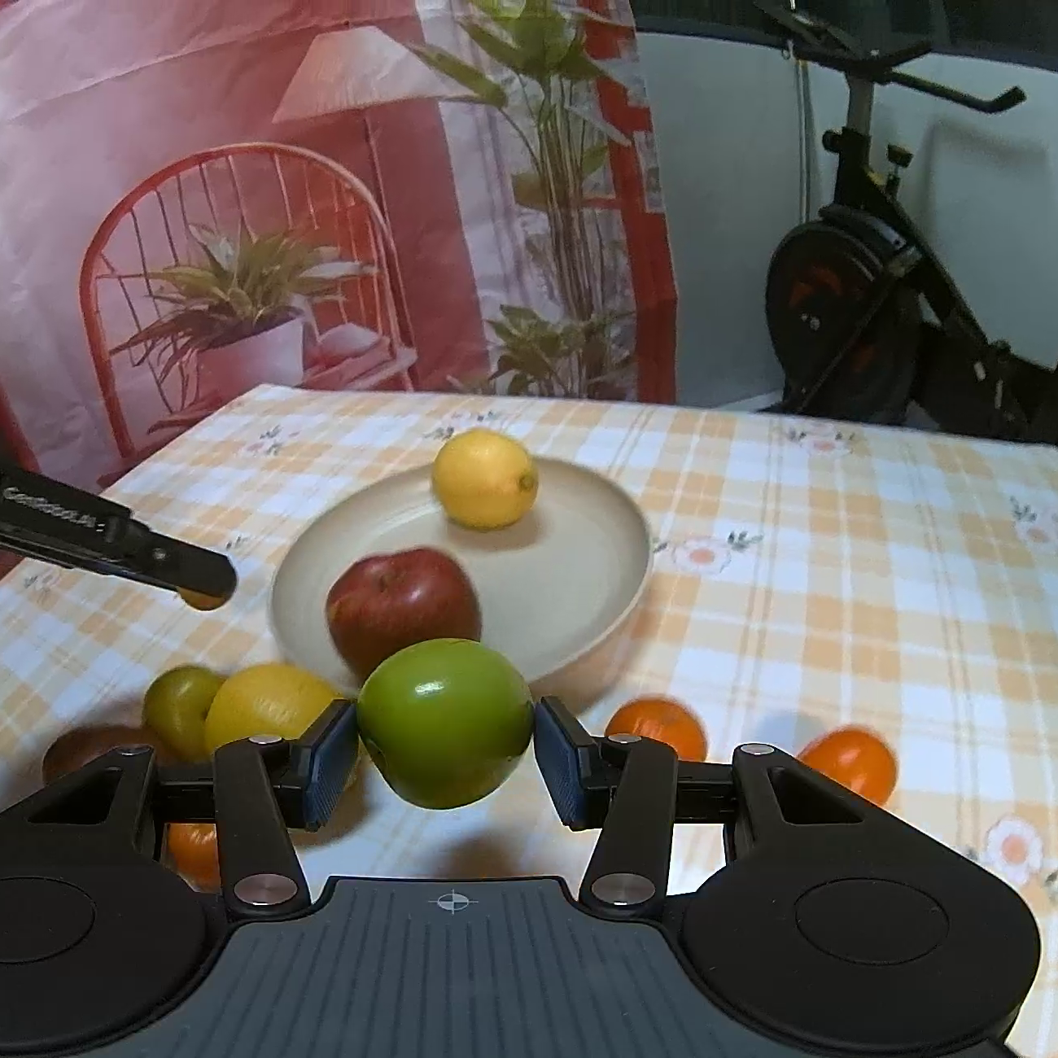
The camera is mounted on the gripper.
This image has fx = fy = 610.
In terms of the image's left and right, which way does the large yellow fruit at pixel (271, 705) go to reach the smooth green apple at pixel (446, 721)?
right
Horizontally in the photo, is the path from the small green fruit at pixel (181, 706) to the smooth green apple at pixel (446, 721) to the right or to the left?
right
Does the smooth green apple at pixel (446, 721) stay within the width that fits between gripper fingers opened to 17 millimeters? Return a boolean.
false
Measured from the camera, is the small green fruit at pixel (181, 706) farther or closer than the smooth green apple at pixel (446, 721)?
farther
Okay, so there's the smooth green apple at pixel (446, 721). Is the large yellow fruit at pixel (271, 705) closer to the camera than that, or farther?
farther
